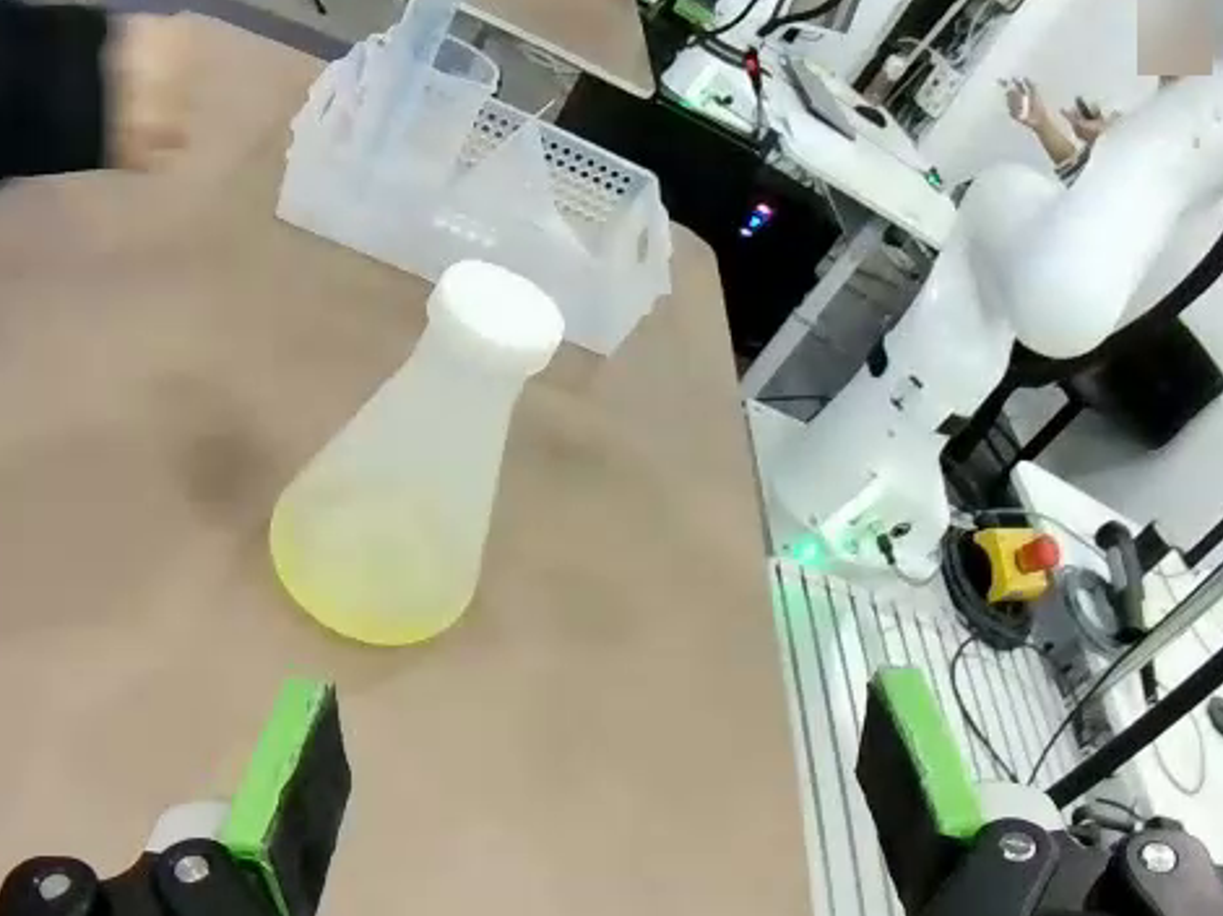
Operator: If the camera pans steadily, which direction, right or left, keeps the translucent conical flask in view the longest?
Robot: left
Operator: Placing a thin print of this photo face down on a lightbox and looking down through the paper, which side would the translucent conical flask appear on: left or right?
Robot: right
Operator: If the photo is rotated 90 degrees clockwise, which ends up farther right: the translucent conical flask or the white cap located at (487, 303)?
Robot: the white cap
